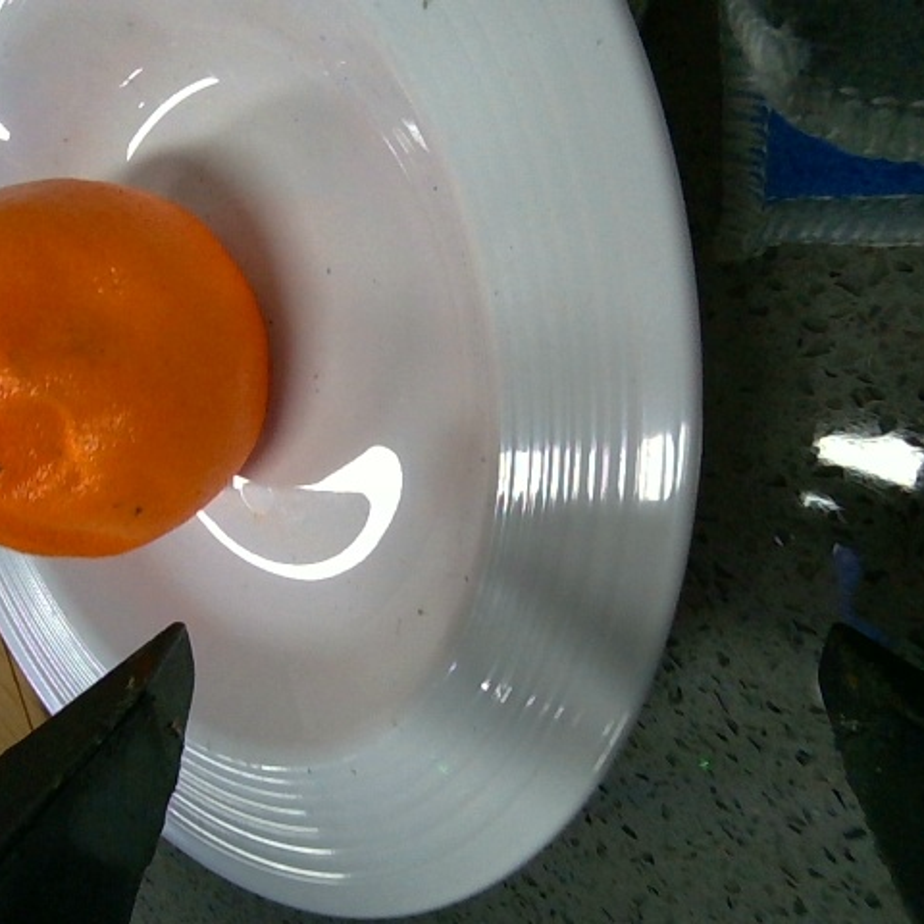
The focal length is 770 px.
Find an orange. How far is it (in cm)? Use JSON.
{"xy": [74, 368], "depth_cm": 12.7}
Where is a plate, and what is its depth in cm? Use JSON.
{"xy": [582, 559], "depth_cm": 10.3}
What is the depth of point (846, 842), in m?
0.120
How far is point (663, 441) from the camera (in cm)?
9.1
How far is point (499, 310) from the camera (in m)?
0.104
